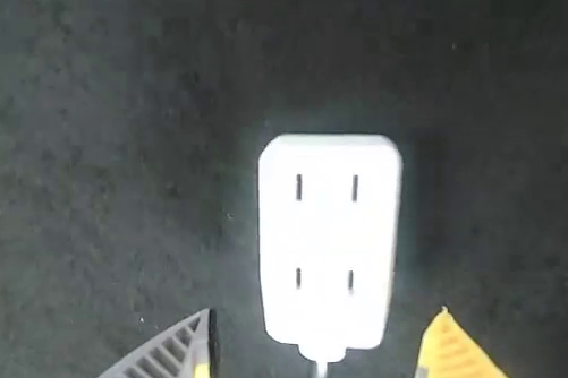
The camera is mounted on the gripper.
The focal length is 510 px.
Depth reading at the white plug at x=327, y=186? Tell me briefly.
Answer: About 10.8 cm.
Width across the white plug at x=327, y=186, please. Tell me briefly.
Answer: Roughly 2.9 cm.
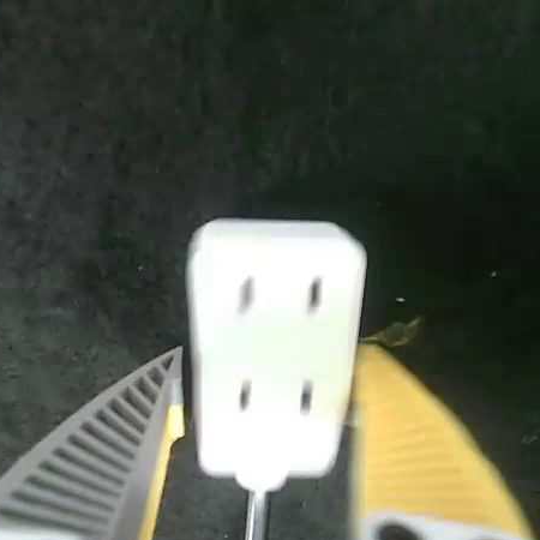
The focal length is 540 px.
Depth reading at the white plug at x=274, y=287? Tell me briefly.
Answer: About 9.9 cm.
